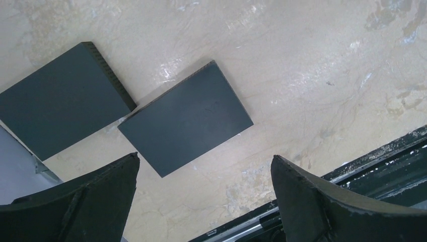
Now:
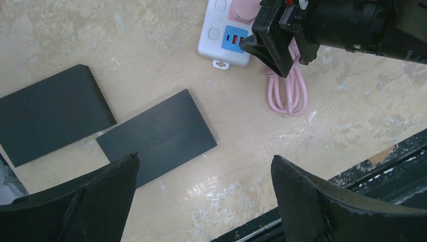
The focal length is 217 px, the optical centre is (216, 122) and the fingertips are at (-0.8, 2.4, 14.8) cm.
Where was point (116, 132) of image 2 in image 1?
[137, 119]
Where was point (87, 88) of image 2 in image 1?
[97, 72]
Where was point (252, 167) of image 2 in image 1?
[290, 141]
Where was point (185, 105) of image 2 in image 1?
[214, 81]
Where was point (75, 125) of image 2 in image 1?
[92, 115]
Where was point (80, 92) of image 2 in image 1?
[89, 76]
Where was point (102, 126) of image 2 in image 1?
[121, 114]
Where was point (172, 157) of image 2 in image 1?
[204, 140]
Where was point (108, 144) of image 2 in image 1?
[131, 132]
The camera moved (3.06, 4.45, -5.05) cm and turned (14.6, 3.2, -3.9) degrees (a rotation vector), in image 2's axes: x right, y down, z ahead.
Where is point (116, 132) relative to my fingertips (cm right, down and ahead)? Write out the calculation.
Match in image 1: (137, 119)
Lens distortion: small
Without the rotation = (137, 119) rotated by (-14.6, -3.2, 3.9) degrees = (119, 170)
Disparity in y = 170 - 132 = 38 px
Pixels from centre = 170 - 122 = 48 px
Depth = (focal length * move down - pixels from centre * move ahead) / disparity = (217 * 4.45 - 48 * (-5.05)) / 38 = (965.65 - (-242.4)) / 38 = 1208.05 / 38 = 31.8 cm
Right of the camera: about -14.8 cm
Down from the camera: about 1.4 cm
Offset = (right, down, depth) - fingertips = (-14.8, 1.4, 31.8) - (-0.8, 2.4, 14.8) = (-14.0, -1.0, 17.0) cm
Between the fingers? no
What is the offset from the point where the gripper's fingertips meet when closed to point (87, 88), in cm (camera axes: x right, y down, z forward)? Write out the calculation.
Match in image 1: (97, 72)
Lens distortion: small
Without the rotation = (97, 72) rotated by (-14.6, -3.2, 3.9) degrees = (87, 119)
Disparity in y = 119 - 88 = 31 px
Pixels from centre = 119 - 122 = -3 px
Depth = (focal length * move down - pixels from centre * move ahead) / disparity = (217 * 4.45 - (-3) * (-5.05)) / 31 = (965.65 - 15.15) / 31 = 950.5 / 31 = 30.7 cm
Right of the camera: about -18.5 cm
Down from the camera: about -4.8 cm
Offset = (right, down, depth) - fingertips = (-18.5, -4.8, 30.7) - (-0.8, 2.4, 14.8) = (-17.7, -7.2, 15.9) cm
Between the fingers? no
